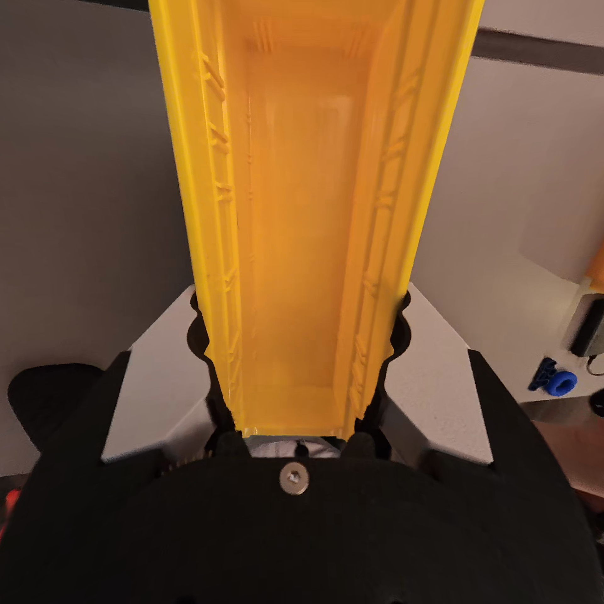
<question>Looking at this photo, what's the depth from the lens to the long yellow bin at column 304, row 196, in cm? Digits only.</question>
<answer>18.3</answer>
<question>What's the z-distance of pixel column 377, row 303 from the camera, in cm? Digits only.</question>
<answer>13.7</answer>
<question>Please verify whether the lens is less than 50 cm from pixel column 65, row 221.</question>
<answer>Yep</answer>
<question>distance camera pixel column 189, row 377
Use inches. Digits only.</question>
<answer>3.0</answer>
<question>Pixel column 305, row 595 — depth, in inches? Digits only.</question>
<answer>1.5</answer>
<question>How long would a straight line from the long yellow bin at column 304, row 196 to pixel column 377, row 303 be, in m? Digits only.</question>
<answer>0.098</answer>
